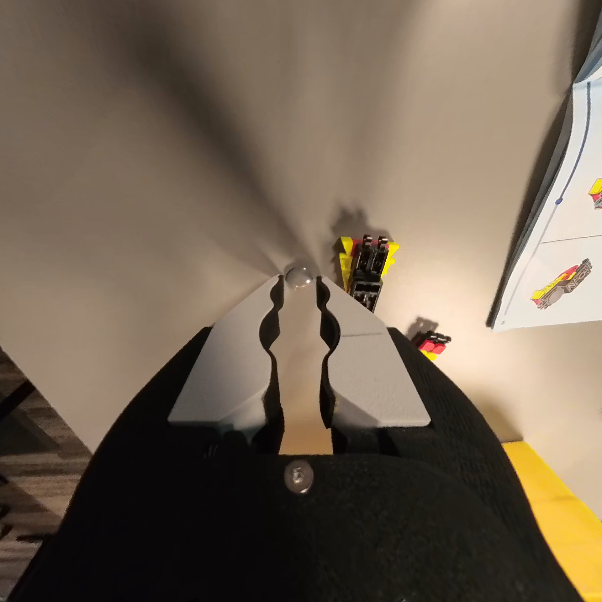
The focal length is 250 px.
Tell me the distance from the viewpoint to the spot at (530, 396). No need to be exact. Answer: approximately 9 inches
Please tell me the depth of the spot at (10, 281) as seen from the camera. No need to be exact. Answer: approximately 6 inches
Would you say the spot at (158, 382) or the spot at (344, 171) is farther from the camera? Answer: the spot at (344, 171)
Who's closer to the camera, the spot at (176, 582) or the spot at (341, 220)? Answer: the spot at (176, 582)
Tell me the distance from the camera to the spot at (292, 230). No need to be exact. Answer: approximately 6 inches
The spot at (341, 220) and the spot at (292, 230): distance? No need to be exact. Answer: approximately 1 inch
